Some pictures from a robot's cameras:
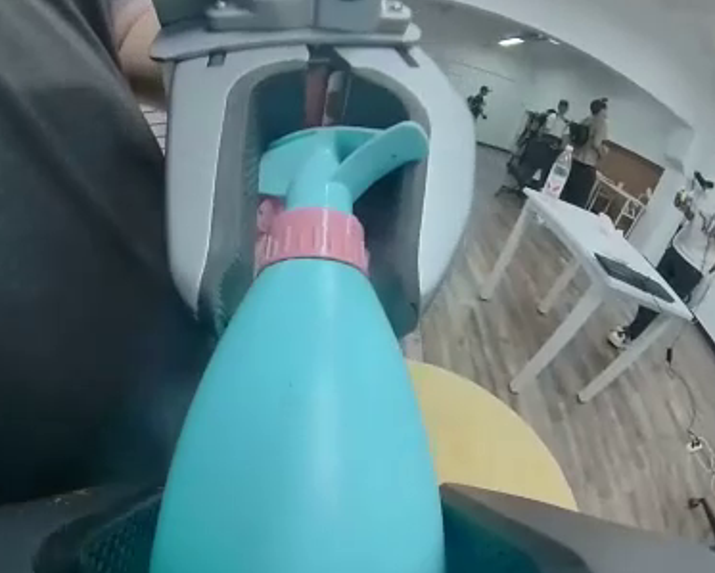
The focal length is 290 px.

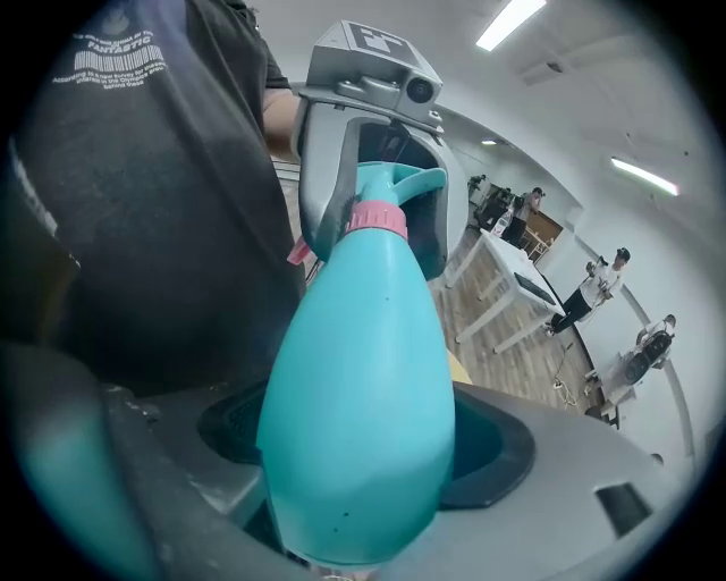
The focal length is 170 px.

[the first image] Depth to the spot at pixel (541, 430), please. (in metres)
1.30 m
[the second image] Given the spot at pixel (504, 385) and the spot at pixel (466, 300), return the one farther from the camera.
The spot at pixel (466, 300)
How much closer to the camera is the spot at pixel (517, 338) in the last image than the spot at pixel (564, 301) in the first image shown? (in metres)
1.01 m
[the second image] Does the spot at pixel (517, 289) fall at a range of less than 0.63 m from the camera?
Nope
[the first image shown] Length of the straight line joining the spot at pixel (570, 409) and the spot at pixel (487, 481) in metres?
1.52 m
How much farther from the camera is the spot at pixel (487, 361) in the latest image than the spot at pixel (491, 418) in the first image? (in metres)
0.93 m
